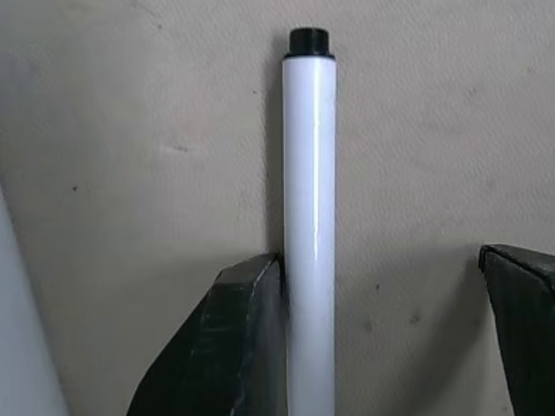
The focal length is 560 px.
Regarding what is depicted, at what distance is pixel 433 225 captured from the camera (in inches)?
4.10

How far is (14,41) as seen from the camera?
103 millimetres

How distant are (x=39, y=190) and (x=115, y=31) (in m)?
0.032

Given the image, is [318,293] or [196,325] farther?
[318,293]

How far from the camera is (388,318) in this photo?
106 mm

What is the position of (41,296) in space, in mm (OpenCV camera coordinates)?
(-44, 16, 109)

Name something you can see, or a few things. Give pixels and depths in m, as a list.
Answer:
- dark-capped marker (310, 232): 0.102 m

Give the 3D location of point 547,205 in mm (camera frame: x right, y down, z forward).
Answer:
(52, -1, 103)

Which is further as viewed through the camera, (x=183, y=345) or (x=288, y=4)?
(x=288, y=4)

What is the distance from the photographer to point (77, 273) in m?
0.108

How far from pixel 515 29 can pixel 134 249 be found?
0.267 feet

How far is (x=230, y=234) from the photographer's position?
0.345ft

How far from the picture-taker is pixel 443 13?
0.327 feet

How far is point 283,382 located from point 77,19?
78mm

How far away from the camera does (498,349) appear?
107 millimetres

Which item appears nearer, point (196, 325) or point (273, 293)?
point (196, 325)

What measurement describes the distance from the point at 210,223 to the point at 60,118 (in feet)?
0.108

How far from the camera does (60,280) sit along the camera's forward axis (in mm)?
108
